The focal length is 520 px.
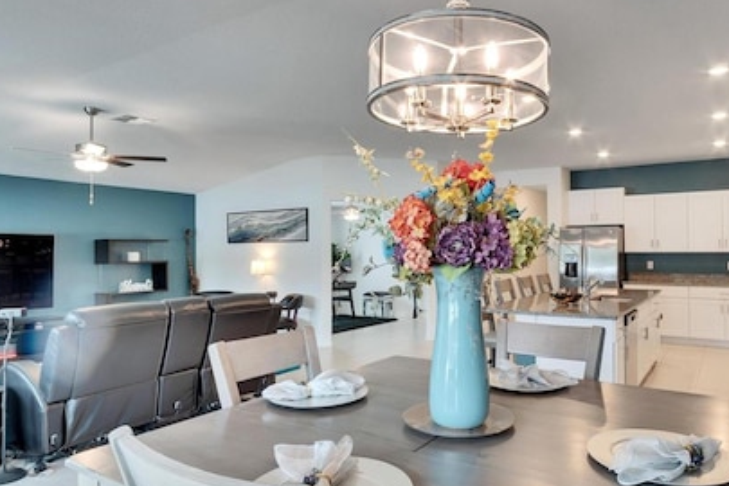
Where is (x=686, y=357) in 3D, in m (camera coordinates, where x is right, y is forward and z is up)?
(3.89, 5.71, -1.38)

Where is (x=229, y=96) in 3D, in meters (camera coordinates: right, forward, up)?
(-1.17, 4.85, 1.31)

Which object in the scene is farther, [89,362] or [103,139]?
[103,139]

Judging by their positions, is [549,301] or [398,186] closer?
[549,301]

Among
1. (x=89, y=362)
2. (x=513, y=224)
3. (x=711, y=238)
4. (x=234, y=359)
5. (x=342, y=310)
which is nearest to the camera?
(x=513, y=224)

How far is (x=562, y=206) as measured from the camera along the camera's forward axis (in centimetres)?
742

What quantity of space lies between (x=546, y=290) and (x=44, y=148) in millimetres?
6261

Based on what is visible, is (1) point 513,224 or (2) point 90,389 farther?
(2) point 90,389

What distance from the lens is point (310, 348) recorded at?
7.19 ft

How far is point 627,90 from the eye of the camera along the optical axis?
3.96 meters

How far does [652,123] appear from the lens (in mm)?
4848

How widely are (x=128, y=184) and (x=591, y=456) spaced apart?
29.7 feet

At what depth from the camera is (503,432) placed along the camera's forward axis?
1415 mm

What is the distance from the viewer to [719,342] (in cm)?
620

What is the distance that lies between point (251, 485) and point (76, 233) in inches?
356

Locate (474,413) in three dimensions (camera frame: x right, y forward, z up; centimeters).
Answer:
(32, 142, -48)

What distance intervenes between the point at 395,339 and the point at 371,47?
6.44 metres

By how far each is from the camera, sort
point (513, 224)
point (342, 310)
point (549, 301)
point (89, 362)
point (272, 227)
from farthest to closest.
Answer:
1. point (342, 310)
2. point (272, 227)
3. point (549, 301)
4. point (89, 362)
5. point (513, 224)

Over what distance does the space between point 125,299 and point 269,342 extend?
7.74m

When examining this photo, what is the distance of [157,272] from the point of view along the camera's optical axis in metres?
9.41

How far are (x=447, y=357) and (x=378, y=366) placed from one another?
0.87m

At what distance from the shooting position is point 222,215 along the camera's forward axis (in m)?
9.25

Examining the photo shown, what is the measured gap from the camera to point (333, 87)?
4375 mm
